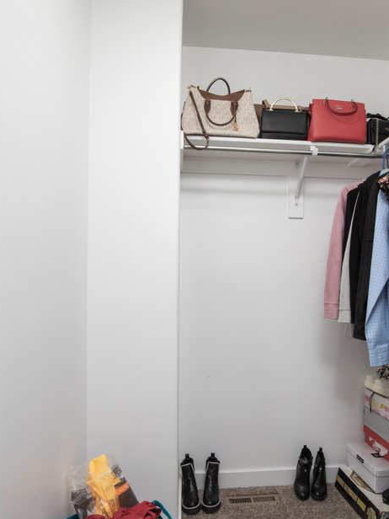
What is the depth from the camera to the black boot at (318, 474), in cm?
195.1
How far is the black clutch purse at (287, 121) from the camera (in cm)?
181.2
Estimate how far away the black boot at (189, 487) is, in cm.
183.8
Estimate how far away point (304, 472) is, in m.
1.956
